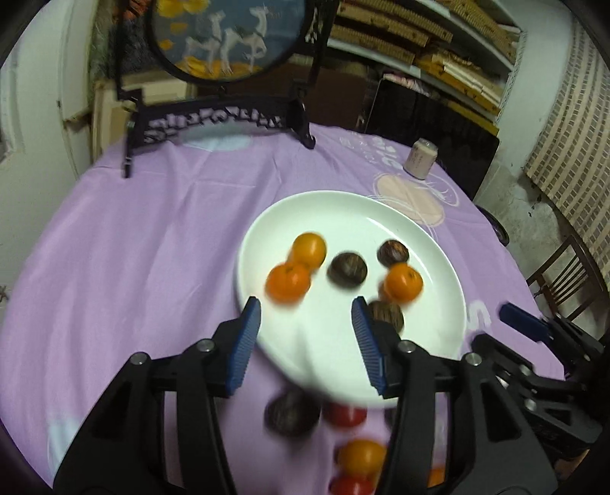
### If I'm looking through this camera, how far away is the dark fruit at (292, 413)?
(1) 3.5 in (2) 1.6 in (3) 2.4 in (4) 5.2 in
4

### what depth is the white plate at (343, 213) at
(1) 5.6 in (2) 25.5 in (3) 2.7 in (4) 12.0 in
4

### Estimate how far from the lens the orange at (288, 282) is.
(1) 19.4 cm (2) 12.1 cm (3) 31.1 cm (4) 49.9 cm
1

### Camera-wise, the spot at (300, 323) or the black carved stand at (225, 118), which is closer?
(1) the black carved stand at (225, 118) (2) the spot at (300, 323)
2

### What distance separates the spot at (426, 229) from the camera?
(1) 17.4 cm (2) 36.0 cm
2

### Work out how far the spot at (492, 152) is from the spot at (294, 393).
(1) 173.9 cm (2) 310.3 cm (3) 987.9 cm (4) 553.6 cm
1

